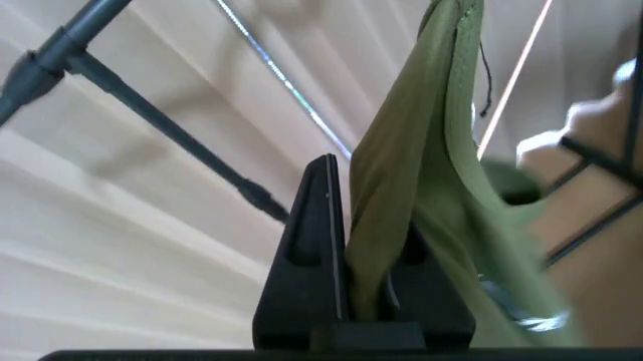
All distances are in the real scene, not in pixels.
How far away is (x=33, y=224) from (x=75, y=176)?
138 mm

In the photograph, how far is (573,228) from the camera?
3.054 feet

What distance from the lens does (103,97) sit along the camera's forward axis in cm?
54.6

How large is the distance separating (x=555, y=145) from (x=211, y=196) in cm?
107.8

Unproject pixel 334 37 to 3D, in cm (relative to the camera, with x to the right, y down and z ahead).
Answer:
(3.2, -26.5, 61.8)

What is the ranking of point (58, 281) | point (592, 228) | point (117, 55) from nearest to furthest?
1. point (117, 55)
2. point (58, 281)
3. point (592, 228)

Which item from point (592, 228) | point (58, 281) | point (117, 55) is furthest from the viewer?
point (592, 228)

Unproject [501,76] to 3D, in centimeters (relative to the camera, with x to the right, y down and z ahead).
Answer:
(47.3, -26.1, 83.8)

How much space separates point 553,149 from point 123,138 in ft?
3.995

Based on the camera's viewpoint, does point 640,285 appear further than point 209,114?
Yes

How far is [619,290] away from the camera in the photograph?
2.672ft

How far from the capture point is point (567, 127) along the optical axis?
1.072 metres

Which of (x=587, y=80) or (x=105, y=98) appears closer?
(x=105, y=98)

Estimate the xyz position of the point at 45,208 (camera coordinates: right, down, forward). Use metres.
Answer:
(-0.501, 0.056, 0.605)

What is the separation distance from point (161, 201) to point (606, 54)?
48.24 inches

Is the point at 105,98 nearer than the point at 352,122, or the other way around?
the point at 105,98

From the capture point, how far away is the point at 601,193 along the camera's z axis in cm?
93.8

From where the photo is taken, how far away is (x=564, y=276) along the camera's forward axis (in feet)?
2.897

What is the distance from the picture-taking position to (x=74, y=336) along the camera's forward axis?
0.834 m

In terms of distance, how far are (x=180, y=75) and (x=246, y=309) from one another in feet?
2.586

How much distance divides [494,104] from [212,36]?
2.439 ft

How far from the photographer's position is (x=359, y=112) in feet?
2.423

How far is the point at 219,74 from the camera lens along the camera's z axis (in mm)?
585
